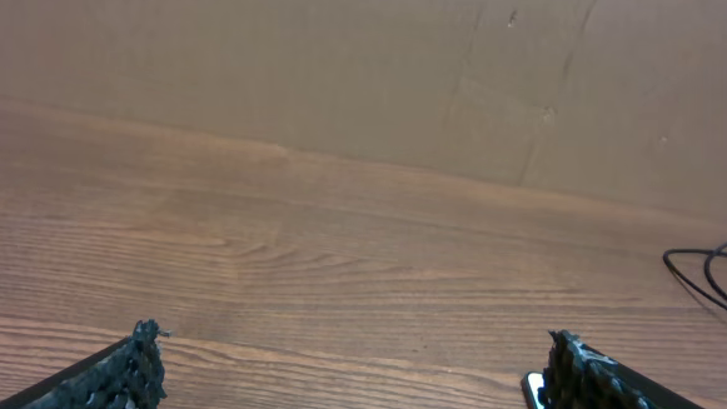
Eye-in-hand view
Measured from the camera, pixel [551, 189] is 66.2 centimeters away.
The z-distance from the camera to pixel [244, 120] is 60.0 centimeters.
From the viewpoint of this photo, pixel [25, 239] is 34.0 centimeters away.
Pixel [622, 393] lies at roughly 7.0 centimeters from the camera.
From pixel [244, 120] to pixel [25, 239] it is 32.2 centimeters.
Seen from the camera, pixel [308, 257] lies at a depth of 39.4 centimeters.
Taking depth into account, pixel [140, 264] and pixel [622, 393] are 35.8 centimeters apart.
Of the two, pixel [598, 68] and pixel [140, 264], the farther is pixel [598, 68].
